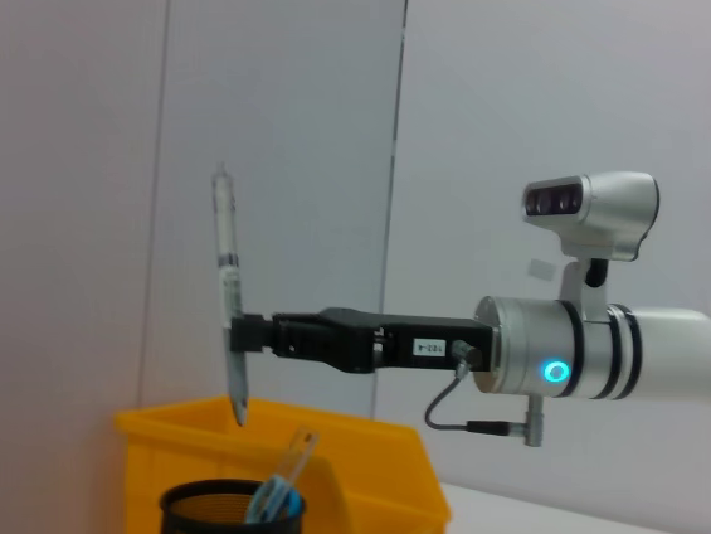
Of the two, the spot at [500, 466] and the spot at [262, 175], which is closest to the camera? the spot at [262, 175]
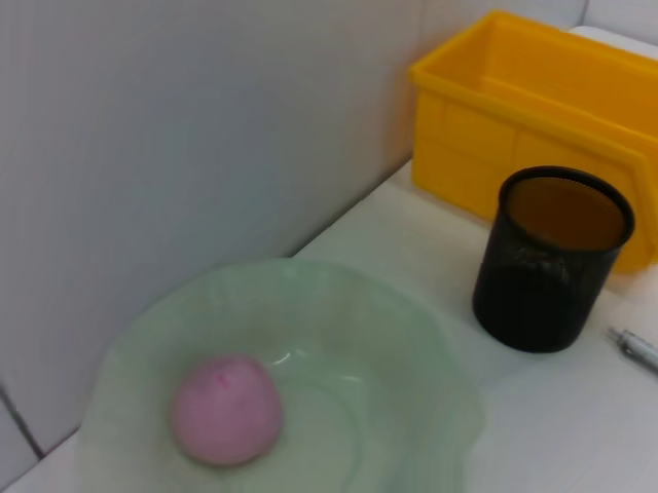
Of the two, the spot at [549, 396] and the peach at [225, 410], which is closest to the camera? the peach at [225, 410]
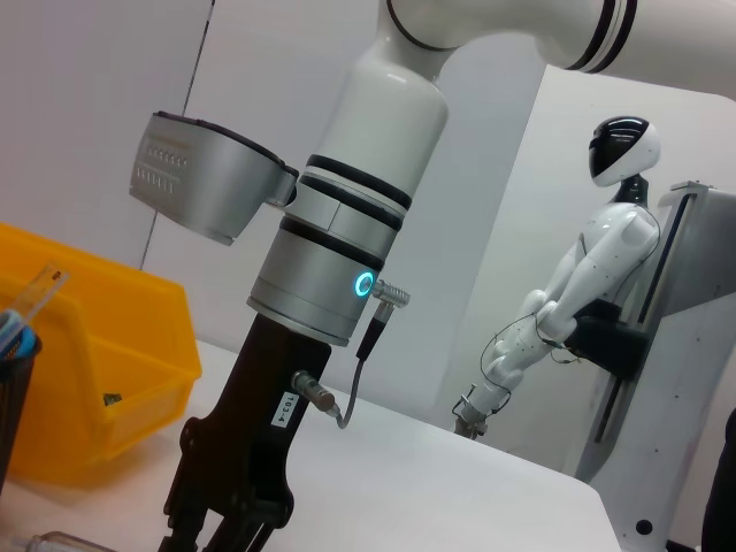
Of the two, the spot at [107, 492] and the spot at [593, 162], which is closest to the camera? the spot at [107, 492]
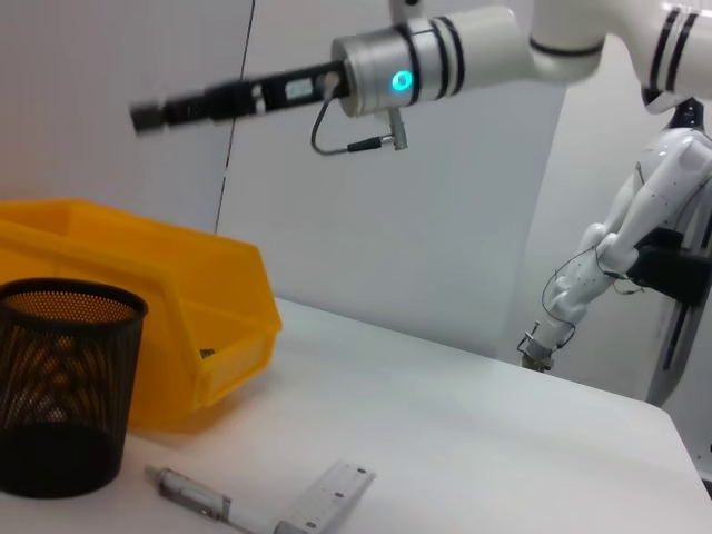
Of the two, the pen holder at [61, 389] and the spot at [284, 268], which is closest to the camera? the pen holder at [61, 389]
